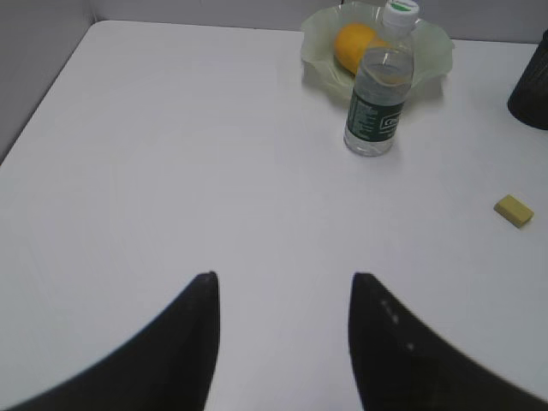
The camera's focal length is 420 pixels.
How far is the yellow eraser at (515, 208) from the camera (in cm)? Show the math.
Real size ≈ 2.3 cm
Edges: (507, 219), (520, 202)
Size in pixels = √((520 − 507)² + (219 − 202)²) = 21 px
Depth = focal length × real size / size in pixels = 420 × 2.3 / 21 = 46.0 cm
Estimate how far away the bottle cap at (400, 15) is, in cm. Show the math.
Real size ≈ 3.0 cm
Edges: (383, 15), (417, 15)
Size in pixels = 417 − 383 = 34 px
Depth = focal length × real size / size in pixels = 420 × 3.0 / 34 = 37.1 cm
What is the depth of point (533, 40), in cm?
68.6
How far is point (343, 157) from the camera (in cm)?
50.3
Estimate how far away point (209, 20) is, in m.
0.690
